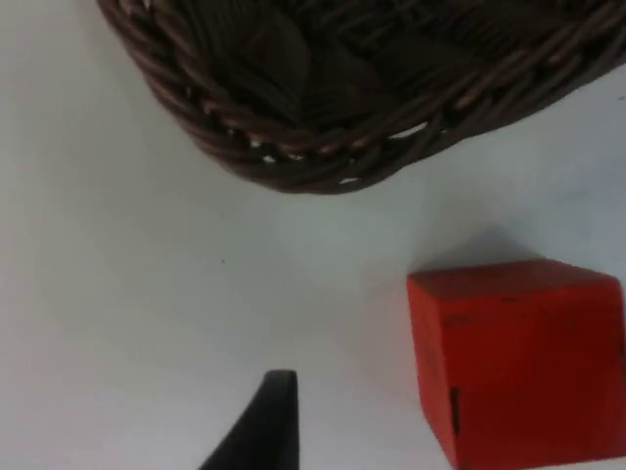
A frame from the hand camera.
Can you tell me which is farther away, point (398, 354) or point (433, 134)?
Point (398, 354).
Please report the distance between the lens and the red cube at (517, 364).
Somewhere near 158 mm.
What's the depth to point (383, 244)?
Looks like 203 mm.
Is the separation between point (349, 448) and the camera under 300 mm? Write 1 for yes and 0 for no.
1
distance from camera to point (382, 42)?
Depth: 183 mm.
Estimate the camera's range to point (76, 285).
The camera is 202 mm from point (76, 285).
What's the z-distance of point (250, 425) from the camera?
It's roughly 90 mm from the lens.
How far is the red cube at (517, 364) away from point (382, 42)?
I get 101 mm.
